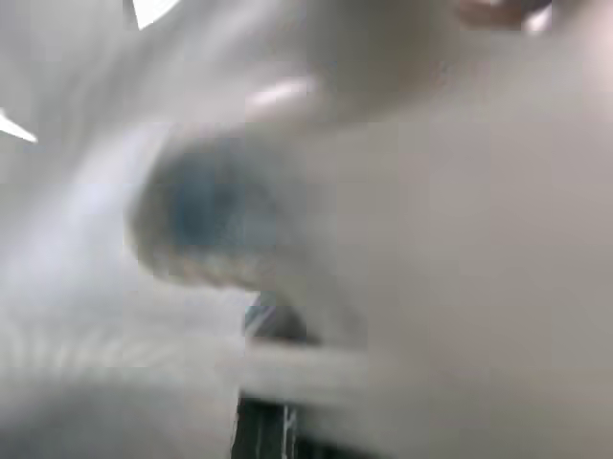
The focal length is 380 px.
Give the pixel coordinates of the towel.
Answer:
(206, 211)

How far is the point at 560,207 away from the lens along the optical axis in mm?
143

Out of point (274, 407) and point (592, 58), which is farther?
point (592, 58)

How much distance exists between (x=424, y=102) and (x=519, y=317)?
0.08m

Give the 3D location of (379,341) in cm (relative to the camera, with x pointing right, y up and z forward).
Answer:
(2.2, -3.1, 10.6)

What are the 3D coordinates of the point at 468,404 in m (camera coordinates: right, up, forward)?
(0.040, -0.041, 0.091)

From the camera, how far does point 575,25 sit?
177mm

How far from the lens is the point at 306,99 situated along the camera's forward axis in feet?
0.48

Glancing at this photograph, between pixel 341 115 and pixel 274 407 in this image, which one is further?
pixel 341 115

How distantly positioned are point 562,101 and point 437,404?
0.11 metres

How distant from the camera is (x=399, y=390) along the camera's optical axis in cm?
8.5

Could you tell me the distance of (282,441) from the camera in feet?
0.20

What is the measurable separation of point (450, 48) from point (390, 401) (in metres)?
0.12

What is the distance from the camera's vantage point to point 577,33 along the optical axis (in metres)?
0.14

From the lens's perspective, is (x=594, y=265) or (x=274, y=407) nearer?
(x=274, y=407)

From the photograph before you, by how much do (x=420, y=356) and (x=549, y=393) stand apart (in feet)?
0.10

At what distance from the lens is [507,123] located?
12.9 centimetres

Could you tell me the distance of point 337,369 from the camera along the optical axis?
78mm
